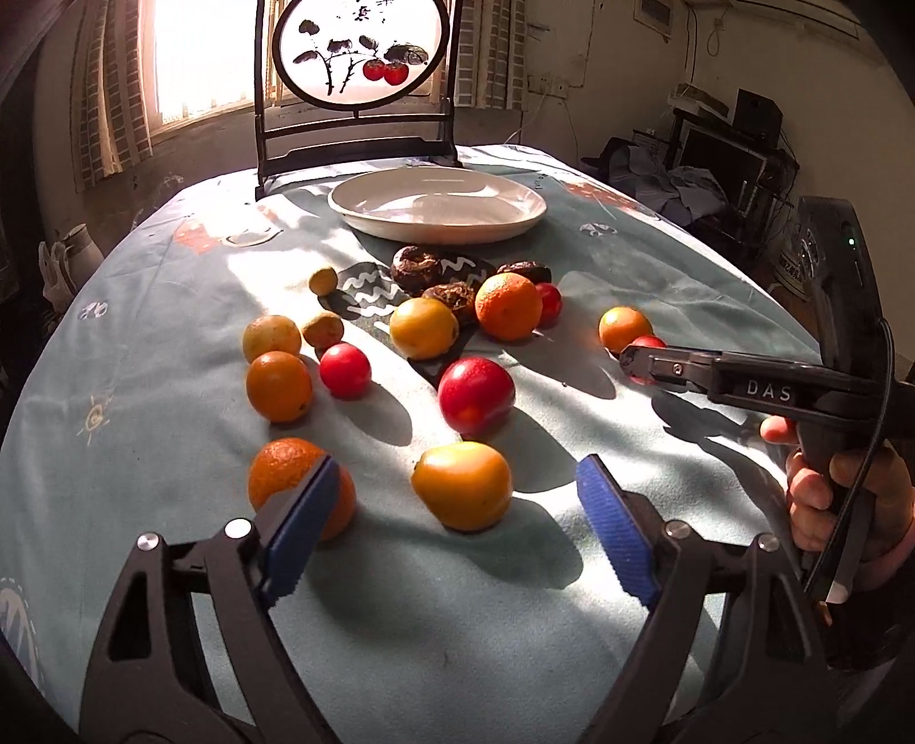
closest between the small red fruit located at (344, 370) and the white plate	the small red fruit
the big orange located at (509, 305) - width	0.04 meters
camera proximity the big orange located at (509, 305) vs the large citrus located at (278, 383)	the large citrus
